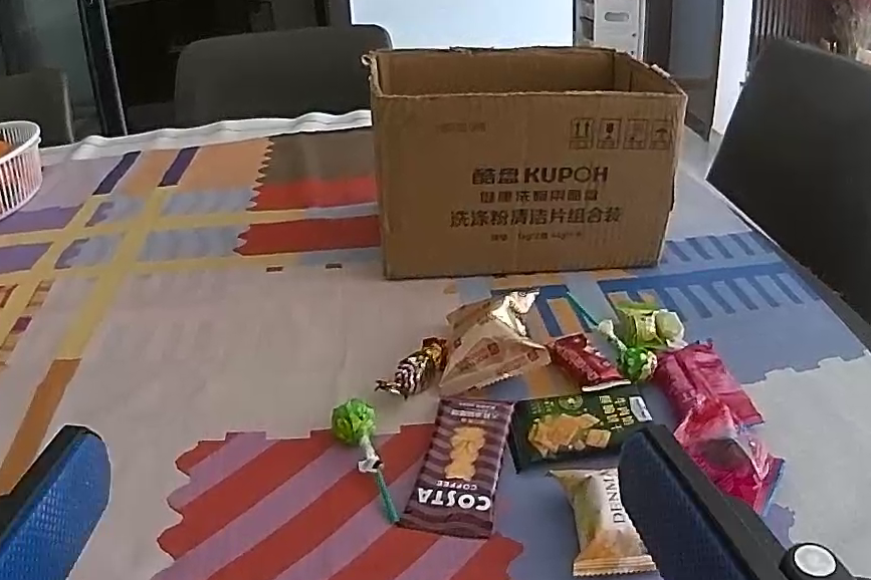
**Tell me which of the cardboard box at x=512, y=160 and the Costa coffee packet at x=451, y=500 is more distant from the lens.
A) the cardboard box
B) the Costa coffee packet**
A) the cardboard box

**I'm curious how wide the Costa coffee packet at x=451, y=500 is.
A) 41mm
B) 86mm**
A) 41mm

